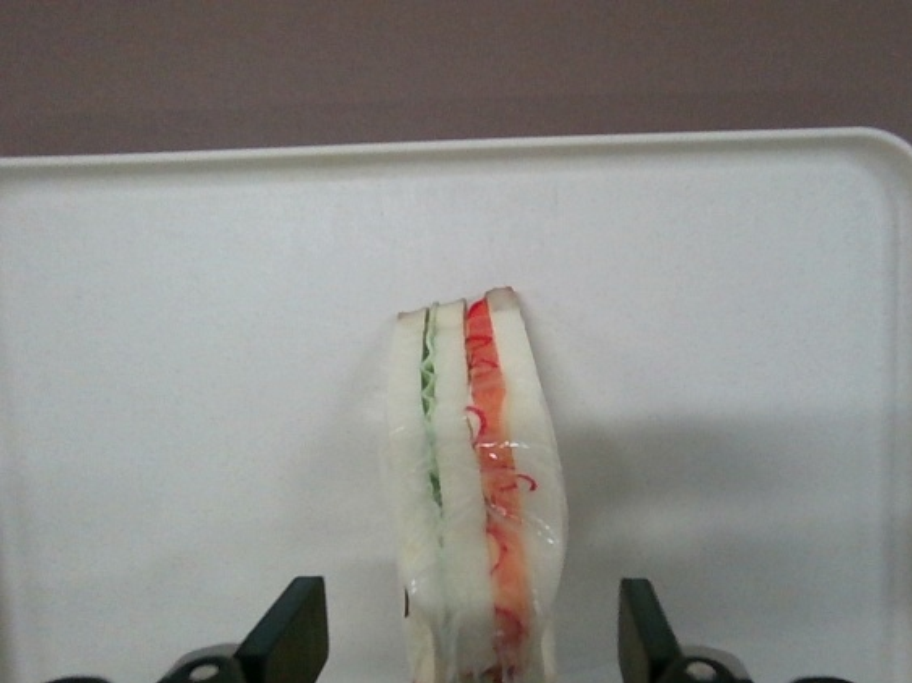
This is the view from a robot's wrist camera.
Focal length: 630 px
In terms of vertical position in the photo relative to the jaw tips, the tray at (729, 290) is further up.
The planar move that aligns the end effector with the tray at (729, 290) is 9.4 centimetres to the right and 7.9 centimetres up.
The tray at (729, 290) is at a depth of 24.5 centimetres.
